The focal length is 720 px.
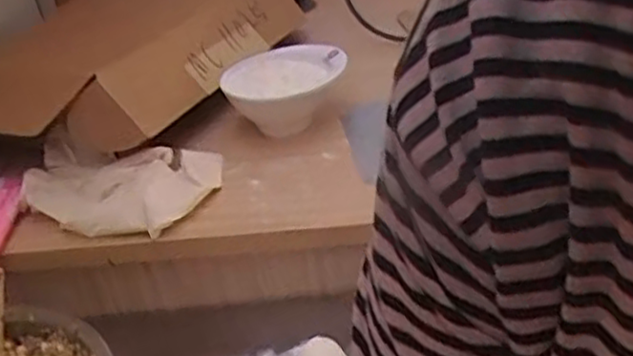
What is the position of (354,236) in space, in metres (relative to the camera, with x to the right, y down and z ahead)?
(0.036, 0.056, 0.685)

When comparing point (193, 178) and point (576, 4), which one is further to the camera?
point (193, 178)

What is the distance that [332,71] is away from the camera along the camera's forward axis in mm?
797

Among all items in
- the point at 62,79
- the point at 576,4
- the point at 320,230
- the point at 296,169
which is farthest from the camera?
the point at 62,79

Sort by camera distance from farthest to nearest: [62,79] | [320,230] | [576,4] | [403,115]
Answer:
[62,79] → [320,230] → [403,115] → [576,4]

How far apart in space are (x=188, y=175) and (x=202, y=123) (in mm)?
103

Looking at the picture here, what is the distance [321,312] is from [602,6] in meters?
0.54

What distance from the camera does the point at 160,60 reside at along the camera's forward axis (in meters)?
0.84

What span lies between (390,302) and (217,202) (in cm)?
41.0

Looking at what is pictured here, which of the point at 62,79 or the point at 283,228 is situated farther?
the point at 62,79

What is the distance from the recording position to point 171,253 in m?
0.69

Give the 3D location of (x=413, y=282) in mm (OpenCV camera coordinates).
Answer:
(40, 44, 298)

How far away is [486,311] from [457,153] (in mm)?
67

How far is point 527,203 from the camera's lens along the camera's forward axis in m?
0.25

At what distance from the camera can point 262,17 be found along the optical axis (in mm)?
960

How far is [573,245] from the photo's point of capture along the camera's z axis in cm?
24.0

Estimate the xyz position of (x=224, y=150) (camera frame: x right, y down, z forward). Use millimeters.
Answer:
(-101, -30, 791)

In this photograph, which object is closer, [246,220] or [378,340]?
[378,340]

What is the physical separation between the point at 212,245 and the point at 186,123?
0.544ft

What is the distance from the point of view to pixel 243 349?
727 mm

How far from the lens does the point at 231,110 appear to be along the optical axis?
2.743 ft

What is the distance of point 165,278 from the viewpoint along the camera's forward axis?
0.71 m

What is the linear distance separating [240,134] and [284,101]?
74 millimetres
